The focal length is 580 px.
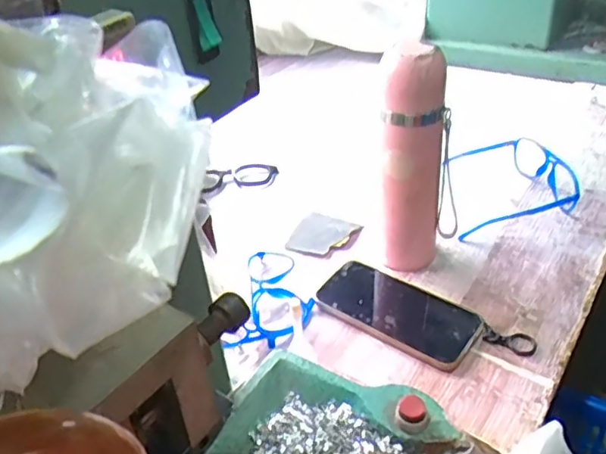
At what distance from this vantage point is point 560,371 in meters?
0.522

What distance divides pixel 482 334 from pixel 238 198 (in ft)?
1.283

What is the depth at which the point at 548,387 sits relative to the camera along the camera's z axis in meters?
0.508

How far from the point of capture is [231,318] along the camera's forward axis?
0.181 m

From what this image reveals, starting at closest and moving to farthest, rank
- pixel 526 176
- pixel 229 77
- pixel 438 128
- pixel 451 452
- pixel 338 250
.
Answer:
pixel 229 77, pixel 451 452, pixel 438 128, pixel 338 250, pixel 526 176

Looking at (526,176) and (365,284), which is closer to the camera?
(365,284)

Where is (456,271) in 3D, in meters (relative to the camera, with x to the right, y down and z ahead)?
(0.169, 0.049, 0.636)

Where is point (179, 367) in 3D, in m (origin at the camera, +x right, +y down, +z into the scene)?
(-0.033, 0.038, 0.157)

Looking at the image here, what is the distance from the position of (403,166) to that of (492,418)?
9.60 inches

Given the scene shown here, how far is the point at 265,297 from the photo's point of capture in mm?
597

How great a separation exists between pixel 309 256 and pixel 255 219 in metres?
0.160

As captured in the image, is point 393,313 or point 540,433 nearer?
point 540,433

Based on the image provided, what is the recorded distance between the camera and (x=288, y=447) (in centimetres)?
40.5

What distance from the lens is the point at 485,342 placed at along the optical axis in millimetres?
550

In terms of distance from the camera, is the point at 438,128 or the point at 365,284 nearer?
the point at 438,128

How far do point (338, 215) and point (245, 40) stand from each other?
0.478m

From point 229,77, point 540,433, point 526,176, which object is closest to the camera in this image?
point 229,77

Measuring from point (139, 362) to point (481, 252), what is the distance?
0.569 metres

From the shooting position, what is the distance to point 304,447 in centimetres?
40.2

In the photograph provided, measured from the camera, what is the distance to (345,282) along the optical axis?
2.029 ft

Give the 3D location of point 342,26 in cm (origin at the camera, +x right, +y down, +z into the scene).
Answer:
(7.7, -39.7, 114.2)

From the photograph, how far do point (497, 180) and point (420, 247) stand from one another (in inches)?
9.05

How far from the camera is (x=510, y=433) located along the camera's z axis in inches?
18.58
